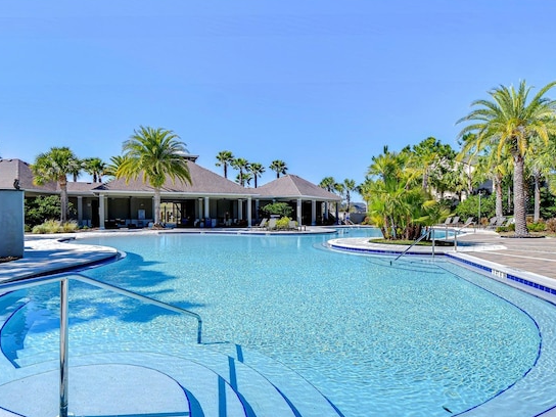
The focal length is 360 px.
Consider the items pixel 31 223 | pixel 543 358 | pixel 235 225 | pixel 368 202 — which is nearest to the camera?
pixel 543 358

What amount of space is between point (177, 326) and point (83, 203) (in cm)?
3020

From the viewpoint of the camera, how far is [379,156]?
17582 mm

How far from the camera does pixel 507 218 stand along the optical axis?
26.4 m

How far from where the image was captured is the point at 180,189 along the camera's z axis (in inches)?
1181

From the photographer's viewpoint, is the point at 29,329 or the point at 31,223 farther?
the point at 31,223

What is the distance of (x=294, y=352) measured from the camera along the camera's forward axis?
4426mm

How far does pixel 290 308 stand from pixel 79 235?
19069 millimetres

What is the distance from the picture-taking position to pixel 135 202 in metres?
32.0

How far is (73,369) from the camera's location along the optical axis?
3347mm

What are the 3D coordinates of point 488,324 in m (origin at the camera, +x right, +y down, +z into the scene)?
(3.17, 1.75, 5.59)

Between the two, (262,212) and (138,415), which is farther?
(262,212)

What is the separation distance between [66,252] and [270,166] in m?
37.8

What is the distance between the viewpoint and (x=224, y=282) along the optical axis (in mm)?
8465

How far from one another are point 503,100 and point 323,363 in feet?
66.5

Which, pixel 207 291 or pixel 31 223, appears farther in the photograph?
pixel 31 223

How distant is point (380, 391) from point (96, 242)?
18.0m

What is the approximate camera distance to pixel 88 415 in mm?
2518

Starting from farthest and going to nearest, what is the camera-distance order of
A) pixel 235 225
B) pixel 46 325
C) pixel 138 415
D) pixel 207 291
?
1. pixel 235 225
2. pixel 207 291
3. pixel 46 325
4. pixel 138 415

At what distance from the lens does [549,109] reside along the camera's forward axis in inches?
729

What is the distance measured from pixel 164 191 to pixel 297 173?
18656mm

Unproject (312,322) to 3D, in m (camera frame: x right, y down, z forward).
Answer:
(0.52, 1.76, 5.60)

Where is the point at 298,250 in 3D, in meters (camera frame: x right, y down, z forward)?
(0.88, 1.81, 15.46)
